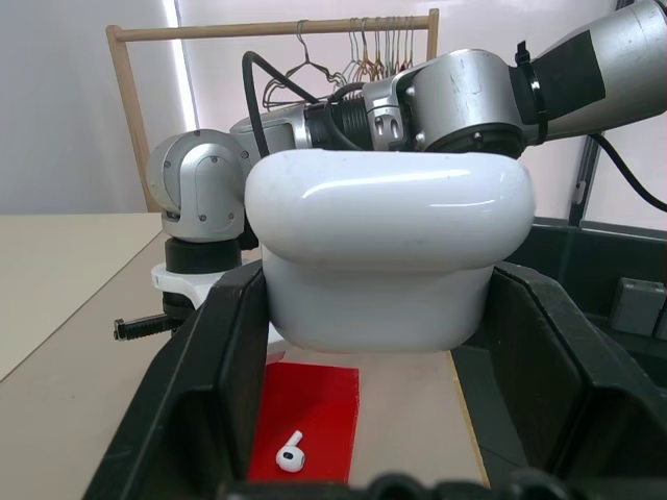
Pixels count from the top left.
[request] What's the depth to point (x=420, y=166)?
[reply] 7.5 centimetres.
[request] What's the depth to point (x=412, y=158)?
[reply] 7.7 centimetres.
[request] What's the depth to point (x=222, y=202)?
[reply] 26.0 centimetres.
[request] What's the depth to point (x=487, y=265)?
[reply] 7.7 centimetres.
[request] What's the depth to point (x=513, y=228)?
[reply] 7.2 centimetres.
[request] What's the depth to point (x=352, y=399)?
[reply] 29.9 centimetres.
